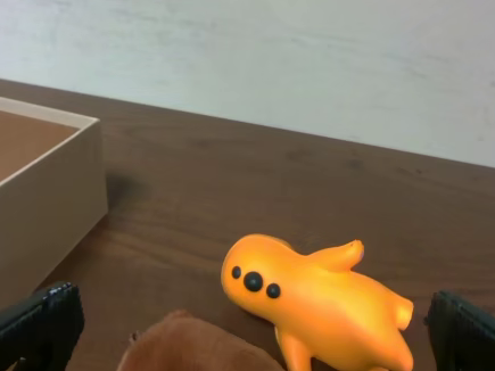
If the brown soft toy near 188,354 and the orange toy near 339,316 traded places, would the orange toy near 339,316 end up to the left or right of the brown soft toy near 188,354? Left.
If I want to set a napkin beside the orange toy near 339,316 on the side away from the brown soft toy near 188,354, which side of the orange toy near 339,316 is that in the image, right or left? Right.
